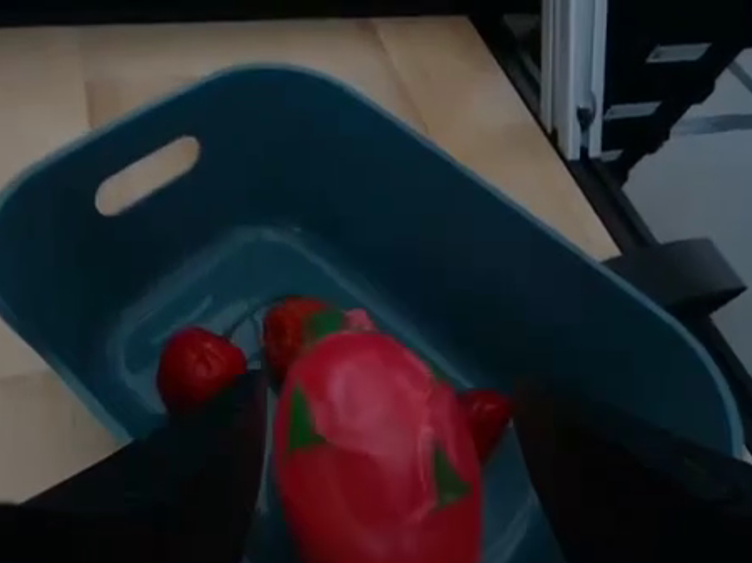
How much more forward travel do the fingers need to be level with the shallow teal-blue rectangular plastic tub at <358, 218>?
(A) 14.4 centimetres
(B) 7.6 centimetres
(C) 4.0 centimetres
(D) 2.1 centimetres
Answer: (B) 7.6 centimetres
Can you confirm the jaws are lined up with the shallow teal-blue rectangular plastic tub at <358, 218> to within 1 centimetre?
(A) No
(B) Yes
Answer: (A) No
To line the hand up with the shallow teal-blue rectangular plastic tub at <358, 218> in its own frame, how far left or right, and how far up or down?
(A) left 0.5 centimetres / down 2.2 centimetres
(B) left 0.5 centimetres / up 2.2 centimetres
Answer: (B) left 0.5 centimetres / up 2.2 centimetres
